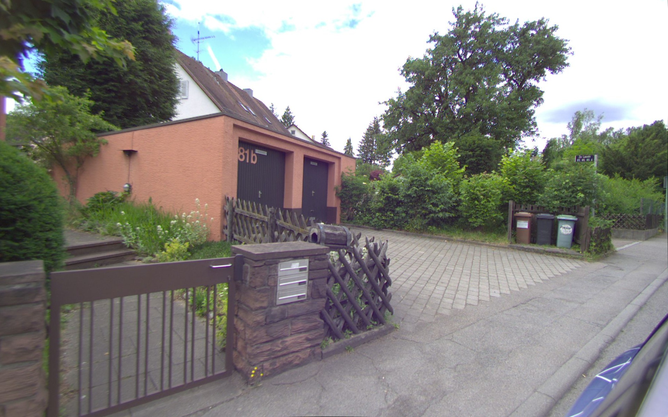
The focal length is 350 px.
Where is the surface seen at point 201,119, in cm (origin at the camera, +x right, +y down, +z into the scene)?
(-264, -168, 712)

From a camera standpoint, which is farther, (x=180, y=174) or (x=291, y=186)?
(x=291, y=186)

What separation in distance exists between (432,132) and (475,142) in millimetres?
6228

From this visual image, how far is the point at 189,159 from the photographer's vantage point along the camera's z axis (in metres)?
7.26

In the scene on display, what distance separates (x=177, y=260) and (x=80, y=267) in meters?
1.54

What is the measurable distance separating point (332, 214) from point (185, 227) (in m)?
6.44

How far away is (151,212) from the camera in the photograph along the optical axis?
23.7ft

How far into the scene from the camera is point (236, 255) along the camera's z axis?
5536 mm

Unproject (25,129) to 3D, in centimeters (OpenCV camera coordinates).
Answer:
(-700, -166, 795)

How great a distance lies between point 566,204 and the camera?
10.3 meters

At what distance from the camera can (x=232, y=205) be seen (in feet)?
21.3

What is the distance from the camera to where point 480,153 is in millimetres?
15888

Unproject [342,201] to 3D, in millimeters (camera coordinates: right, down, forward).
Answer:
(458, -126, 12602)

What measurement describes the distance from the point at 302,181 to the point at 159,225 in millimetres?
4829

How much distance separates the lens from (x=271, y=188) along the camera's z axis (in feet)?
29.5

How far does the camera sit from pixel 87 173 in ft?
28.4

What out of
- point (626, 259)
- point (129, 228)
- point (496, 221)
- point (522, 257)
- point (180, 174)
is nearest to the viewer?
point (129, 228)

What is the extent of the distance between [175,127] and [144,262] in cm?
281

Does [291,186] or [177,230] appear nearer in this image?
[177,230]

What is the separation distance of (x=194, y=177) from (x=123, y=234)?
5.58 ft

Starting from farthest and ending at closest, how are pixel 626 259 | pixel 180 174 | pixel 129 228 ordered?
pixel 626 259 > pixel 180 174 > pixel 129 228

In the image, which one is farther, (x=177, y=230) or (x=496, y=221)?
(x=496, y=221)

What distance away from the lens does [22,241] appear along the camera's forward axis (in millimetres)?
4056
